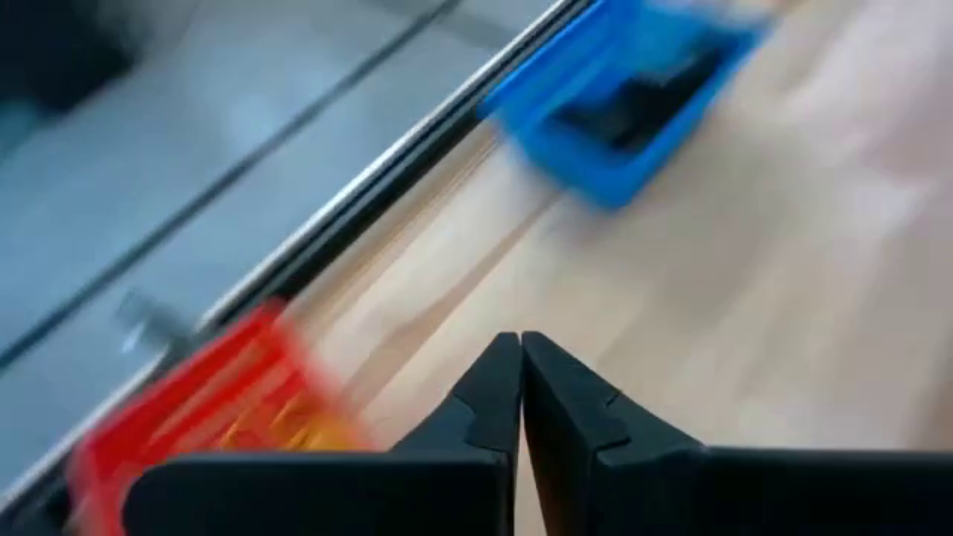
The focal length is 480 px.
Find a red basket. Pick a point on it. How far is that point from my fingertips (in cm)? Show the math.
Where the fingertips would meet: pixel (524, 356), depth: about 11.0 cm
Red basket: pixel (194, 410), depth: about 25.8 cm
Ahead = object depth - fingertip depth = 25.8 - 11.0 = 14.8 cm
Right of the fingertips: about -16.4 cm
Down from the fingertips: about 5.6 cm
Total distance = sqrt(ahead^2 + right^2 + down^2) = sqrt(14.8^2 + (-16.4)^2 + 5.6^2) = 22.8 cm
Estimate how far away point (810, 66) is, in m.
0.35
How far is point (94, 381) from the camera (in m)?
1.35
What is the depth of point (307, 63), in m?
2.00
